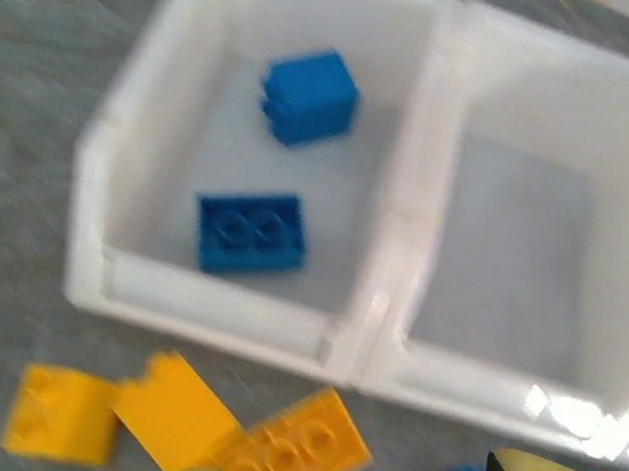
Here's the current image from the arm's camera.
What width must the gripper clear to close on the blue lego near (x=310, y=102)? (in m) 0.048 m
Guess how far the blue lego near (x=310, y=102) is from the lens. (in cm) 28.1 cm
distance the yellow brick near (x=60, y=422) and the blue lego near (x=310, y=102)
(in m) 0.179 m
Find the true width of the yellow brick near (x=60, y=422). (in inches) 1.5 in
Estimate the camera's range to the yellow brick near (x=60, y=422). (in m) 0.212 m
